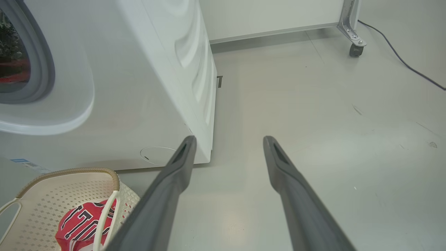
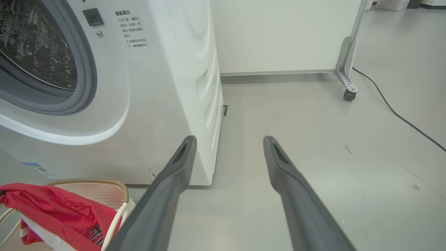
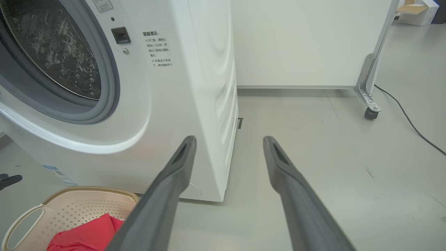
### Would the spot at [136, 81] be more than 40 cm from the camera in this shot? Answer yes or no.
no

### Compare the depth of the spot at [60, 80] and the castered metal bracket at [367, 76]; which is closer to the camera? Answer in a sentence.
Between the castered metal bracket at [367, 76] and the spot at [60, 80], the nearer to the camera turns out to be the spot at [60, 80].

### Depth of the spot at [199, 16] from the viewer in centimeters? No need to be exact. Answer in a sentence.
The spot at [199, 16] sits 26 cm from the camera.

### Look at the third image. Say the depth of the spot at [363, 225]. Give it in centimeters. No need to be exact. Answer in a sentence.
The camera is separated from the spot at [363, 225] by 42 cm.

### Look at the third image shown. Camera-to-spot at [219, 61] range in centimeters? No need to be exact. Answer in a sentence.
The range from the camera to the spot at [219, 61] is 42 cm.

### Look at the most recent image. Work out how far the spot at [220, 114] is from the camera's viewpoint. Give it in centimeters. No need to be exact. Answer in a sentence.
The camera is separated from the spot at [220, 114] by 43 cm.

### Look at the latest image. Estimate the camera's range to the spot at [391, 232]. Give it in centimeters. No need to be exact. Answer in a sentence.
From where the picture was taken, the spot at [391, 232] is about 39 cm away.

